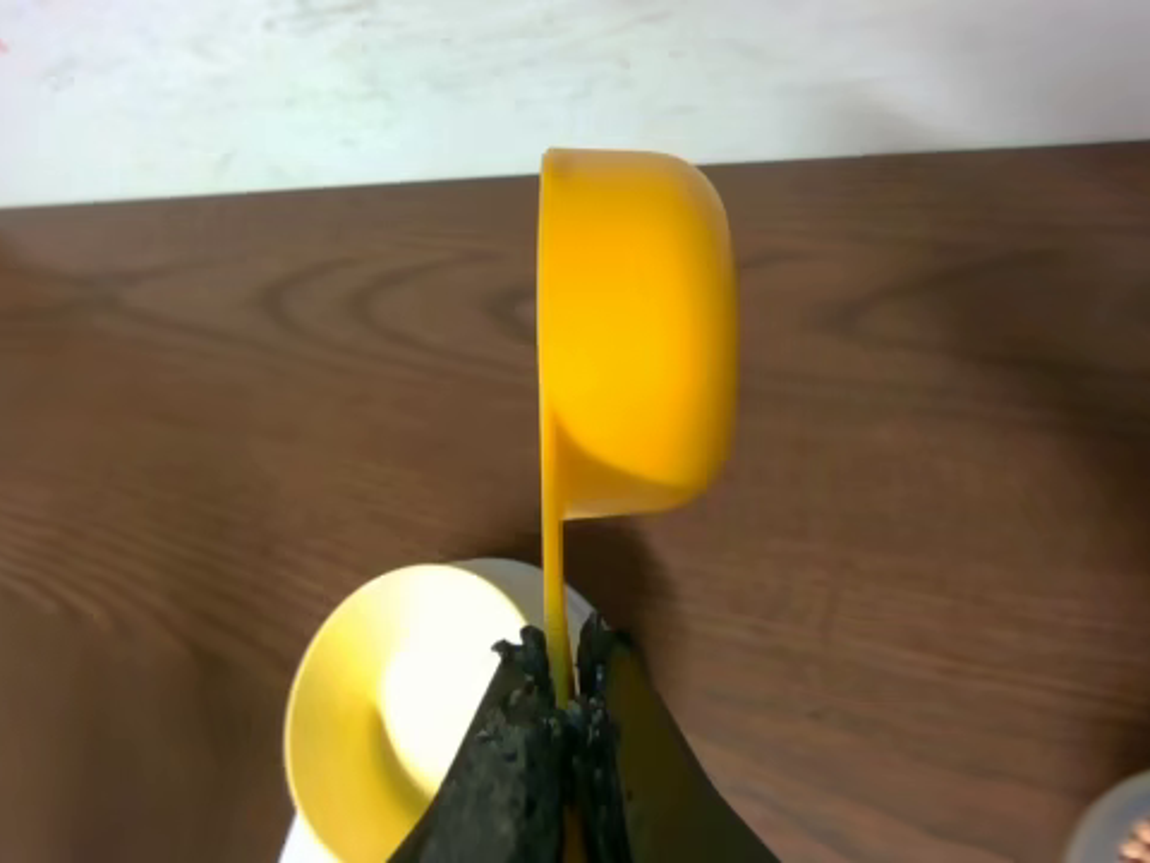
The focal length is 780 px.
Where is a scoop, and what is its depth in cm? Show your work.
Position in the image: (636, 262)
Opposite edges: (540, 425), (731, 425)
Apparent size = 731 - 540 = 191 px
True size ~ 2.6 cm
Distance from the camera = focal length * true size / apparent size = 780 * 2.6 / 191 = 10.6 cm
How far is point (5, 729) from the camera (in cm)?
49.5
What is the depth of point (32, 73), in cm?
57.4
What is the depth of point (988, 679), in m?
0.306
